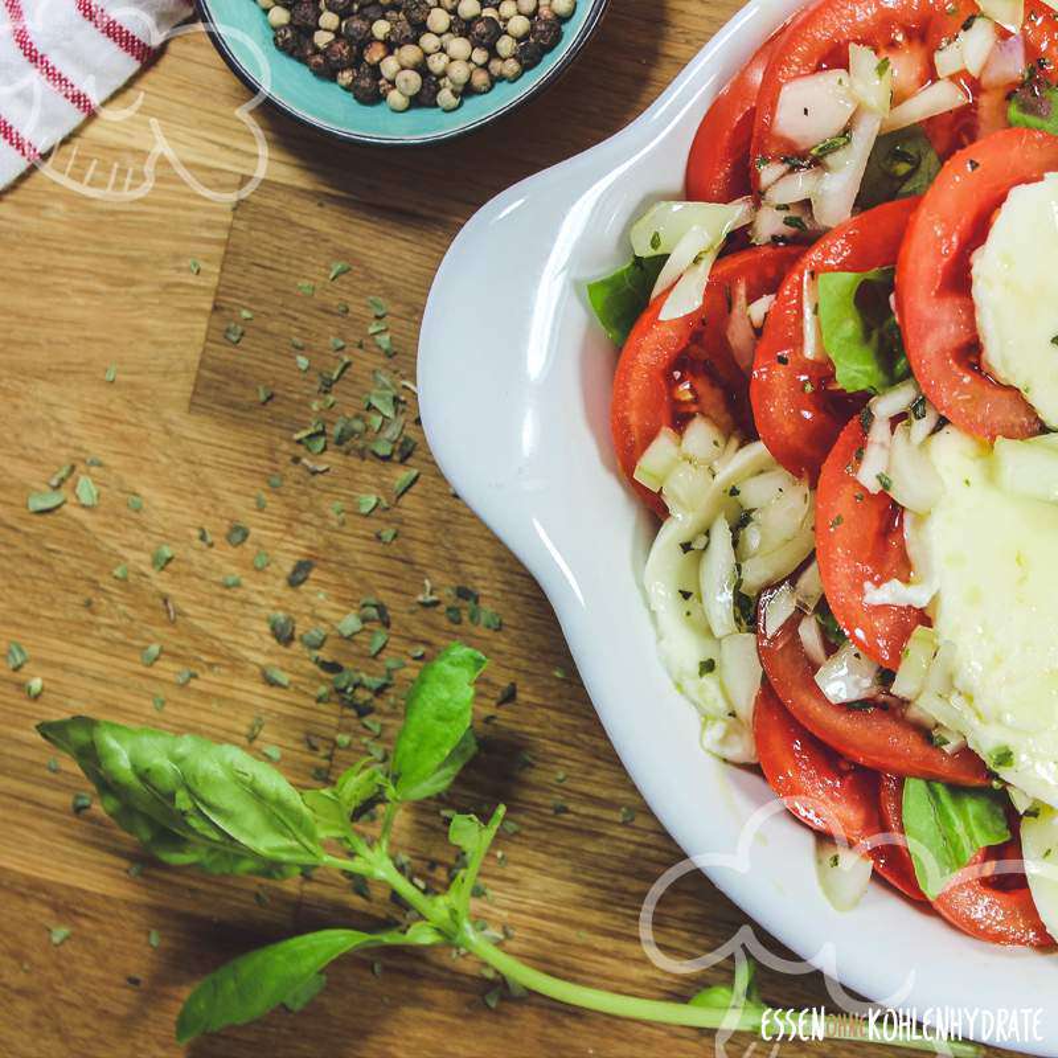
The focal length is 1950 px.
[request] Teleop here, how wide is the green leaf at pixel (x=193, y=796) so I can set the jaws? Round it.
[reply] 0.03 m
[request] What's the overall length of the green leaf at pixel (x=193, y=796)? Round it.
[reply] 0.06 m
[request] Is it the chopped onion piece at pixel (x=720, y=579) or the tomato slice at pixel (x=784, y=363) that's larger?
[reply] the tomato slice
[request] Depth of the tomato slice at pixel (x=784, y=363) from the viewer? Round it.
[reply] 0.36 m
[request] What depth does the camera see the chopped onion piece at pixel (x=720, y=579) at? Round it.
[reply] 0.37 m
